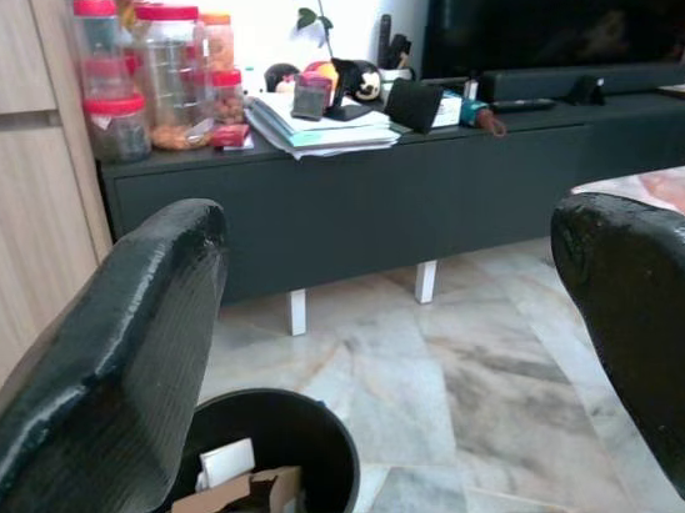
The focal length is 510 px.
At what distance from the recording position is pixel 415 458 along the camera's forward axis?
1.04m

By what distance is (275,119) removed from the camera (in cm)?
100.8

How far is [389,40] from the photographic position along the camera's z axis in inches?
53.60

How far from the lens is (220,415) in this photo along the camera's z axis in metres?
0.81

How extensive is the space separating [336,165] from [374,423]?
1.846ft

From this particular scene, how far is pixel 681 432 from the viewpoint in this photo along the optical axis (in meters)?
0.07

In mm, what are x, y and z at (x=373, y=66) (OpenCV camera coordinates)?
(80, -499, 1314)

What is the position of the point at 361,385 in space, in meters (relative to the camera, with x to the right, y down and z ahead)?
(0.045, 0.304, 1.208)

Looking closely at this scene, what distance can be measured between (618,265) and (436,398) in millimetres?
1158

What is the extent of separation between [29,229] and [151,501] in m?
0.77

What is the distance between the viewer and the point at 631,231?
3.11 inches

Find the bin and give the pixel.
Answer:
(261, 447)

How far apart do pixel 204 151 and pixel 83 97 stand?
227mm

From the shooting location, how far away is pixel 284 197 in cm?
102.1

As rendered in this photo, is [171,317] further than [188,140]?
No

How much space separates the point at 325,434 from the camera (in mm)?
786

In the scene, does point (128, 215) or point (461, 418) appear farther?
point (461, 418)

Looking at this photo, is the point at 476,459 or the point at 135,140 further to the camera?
the point at 476,459
